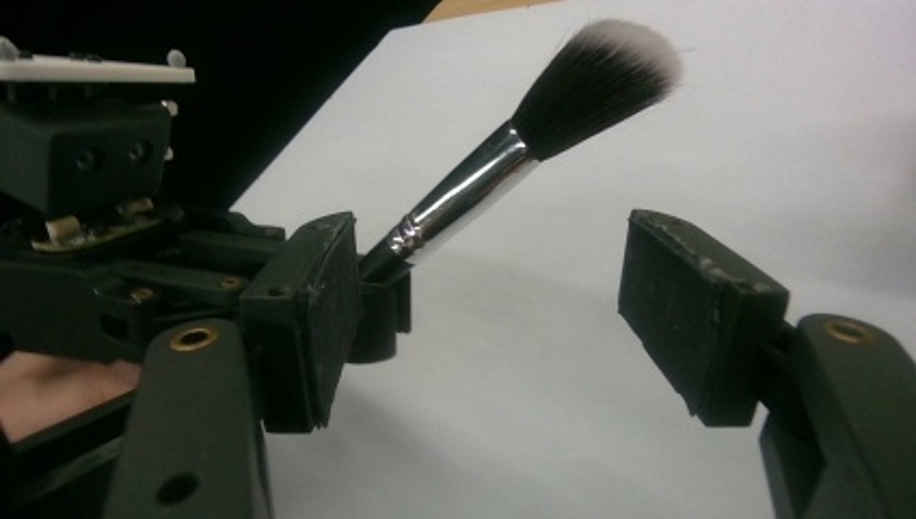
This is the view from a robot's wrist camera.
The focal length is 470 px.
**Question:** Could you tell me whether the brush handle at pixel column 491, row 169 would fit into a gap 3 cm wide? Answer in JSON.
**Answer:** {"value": true}

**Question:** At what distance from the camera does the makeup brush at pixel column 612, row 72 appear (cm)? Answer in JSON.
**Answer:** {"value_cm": 10.0}

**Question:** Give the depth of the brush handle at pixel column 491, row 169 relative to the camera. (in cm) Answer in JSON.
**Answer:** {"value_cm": 11.7}

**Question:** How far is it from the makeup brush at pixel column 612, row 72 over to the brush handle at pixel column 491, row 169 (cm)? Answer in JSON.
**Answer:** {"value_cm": 3.5}

